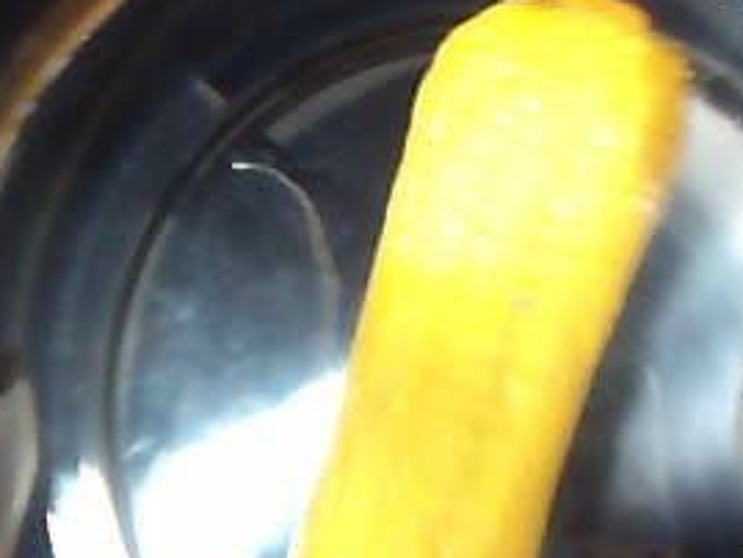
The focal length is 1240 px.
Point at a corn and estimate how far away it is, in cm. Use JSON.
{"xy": [487, 368], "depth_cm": 16.3}
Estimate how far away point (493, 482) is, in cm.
16.2
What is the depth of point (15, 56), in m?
0.20
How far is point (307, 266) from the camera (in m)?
0.22
